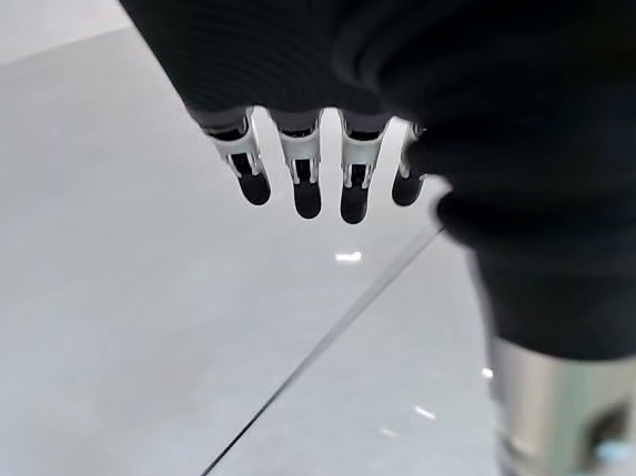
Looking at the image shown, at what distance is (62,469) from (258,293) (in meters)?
0.313

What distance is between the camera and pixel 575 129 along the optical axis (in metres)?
0.045

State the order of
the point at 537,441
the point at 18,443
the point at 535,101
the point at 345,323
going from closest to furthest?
the point at 535,101 → the point at 537,441 → the point at 18,443 → the point at 345,323

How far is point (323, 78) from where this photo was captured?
6.6 centimetres

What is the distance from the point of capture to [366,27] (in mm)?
51

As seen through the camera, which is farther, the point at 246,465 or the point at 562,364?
the point at 246,465

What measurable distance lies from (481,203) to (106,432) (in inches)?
20.20

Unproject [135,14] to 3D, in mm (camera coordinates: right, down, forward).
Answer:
(-33, -41, 68)

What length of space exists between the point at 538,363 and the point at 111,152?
76.1cm

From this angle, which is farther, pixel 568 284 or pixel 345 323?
pixel 345 323

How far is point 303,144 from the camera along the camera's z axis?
198mm

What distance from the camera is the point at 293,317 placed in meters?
0.555

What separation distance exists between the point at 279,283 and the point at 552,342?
0.527 m

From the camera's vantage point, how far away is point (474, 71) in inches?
1.85

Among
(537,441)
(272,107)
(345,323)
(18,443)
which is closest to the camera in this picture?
(272,107)

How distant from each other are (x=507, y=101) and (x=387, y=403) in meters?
0.527

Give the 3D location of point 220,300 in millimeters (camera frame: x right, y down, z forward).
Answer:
(-154, 100, 552)

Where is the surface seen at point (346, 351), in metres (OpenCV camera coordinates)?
(0.046, 0.180, 0.533)

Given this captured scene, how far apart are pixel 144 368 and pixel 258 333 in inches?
6.12

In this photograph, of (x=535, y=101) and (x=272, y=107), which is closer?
(x=535, y=101)

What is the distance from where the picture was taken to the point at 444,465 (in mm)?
458

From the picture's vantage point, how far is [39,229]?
56.5cm

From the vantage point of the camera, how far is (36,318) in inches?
18.99
